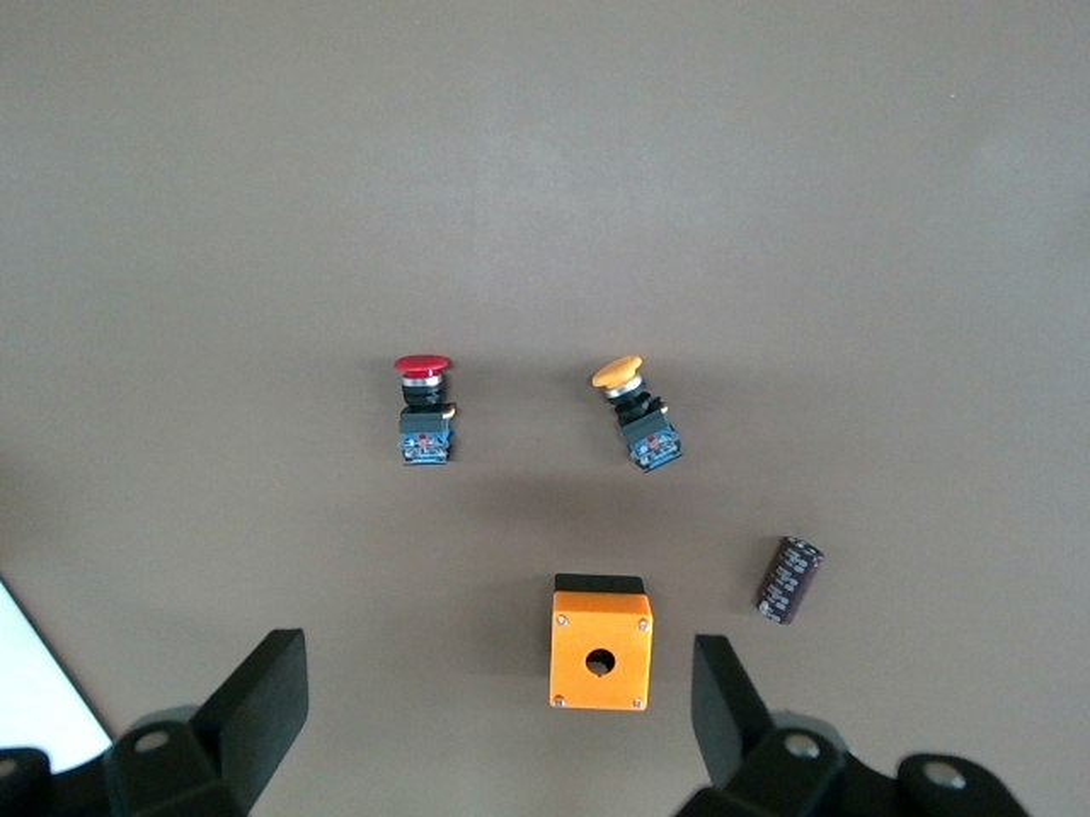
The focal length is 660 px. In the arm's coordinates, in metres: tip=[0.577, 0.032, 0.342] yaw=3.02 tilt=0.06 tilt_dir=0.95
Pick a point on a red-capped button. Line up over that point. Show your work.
Red-capped button: at (418, 366)
Going straight down, the gripper lands at: (544, 412)
Offset right in the image ≈ -0.089 m
Offset up in the image ≈ 0.037 m
Image right, in the arm's axes = (cos(yaw), sin(yaw)) = (cos(3.02), sin(3.02)) = (-0.993, 0.121)
Image up, in the arm's axes = (-sin(yaw), cos(yaw)) = (-0.121, -0.993)
Move = offset right × image right + offset up × image up = -0.089 × (-0.993, 0.121) + 0.037 × (-0.121, -0.993) = (0.084, -0.048) m
Goal = tip + move = (0.577, 0.032) + (0.084, -0.048) = (0.661, -0.016) m
Length of the move = √(0.084² + (-0.048)²) = 0.097 m
Lined up to begin with (within 0.02 m)? 0.097 ≥ 0.02, so no
